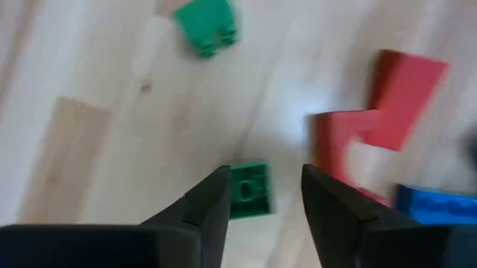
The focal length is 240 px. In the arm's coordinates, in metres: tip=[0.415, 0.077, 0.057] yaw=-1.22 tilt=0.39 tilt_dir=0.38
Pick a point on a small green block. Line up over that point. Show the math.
Small green block: at (250, 190)
Where the gripper would land: (259, 168)
Error right in the image ≈ -0.006 m
Error up in the image ≈ -0.013 m
Image right, in the arm's axes = (cos(yaw), sin(yaw)) = (cos(-1.22), sin(-1.22)) = (0.344, -0.939)
Image up, in the arm's axes = (-sin(yaw), cos(yaw)) = (0.939, 0.344)
Move = error right * image right + error up * image up = -0.006 * (0.344, -0.939) + (-0.013) * (0.939, 0.344) = (-0.014, 0.001) m
Goal = tip + move = (0.415, 0.077) + (-0.014, 0.001) = (0.401, 0.078) m
Length of the move = sqrt((-0.014)^2 + 0.001^2) = 0.014 m
Lined up already (within 0.02 m)? 0.014 < 0.02, so yes
